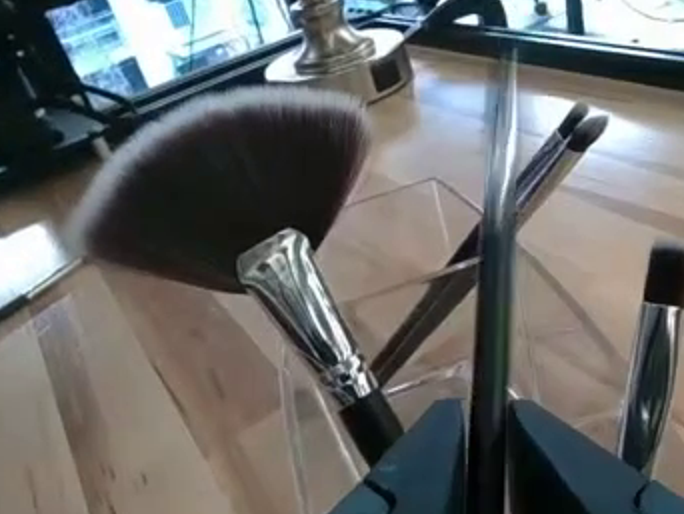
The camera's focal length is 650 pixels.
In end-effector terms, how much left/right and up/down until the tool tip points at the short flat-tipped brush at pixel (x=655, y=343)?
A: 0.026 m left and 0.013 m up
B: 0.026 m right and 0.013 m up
B
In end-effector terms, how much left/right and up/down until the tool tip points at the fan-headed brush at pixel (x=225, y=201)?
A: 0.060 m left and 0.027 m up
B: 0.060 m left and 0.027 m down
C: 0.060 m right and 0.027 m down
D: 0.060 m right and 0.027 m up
A
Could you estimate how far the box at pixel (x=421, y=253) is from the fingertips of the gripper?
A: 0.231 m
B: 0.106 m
A
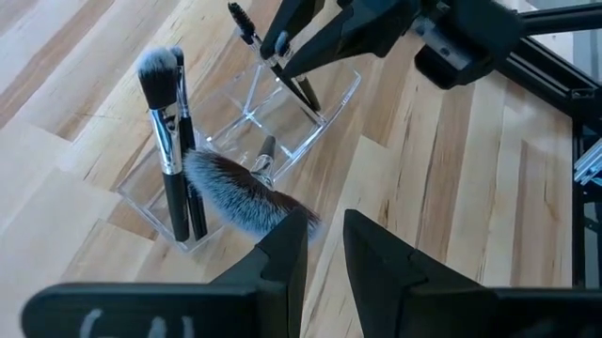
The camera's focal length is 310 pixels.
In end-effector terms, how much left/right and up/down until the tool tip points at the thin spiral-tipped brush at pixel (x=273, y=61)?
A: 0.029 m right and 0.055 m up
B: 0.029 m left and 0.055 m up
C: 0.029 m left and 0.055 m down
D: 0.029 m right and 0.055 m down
B
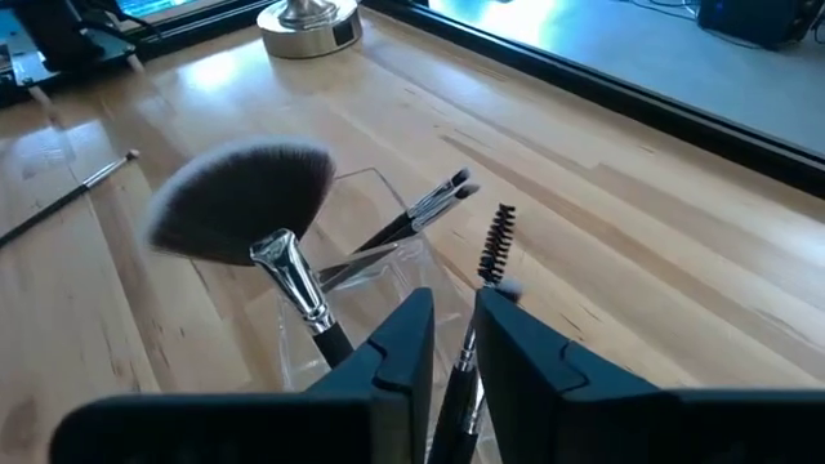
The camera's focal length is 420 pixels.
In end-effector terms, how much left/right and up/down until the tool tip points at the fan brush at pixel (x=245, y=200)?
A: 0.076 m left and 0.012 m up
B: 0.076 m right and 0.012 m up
A
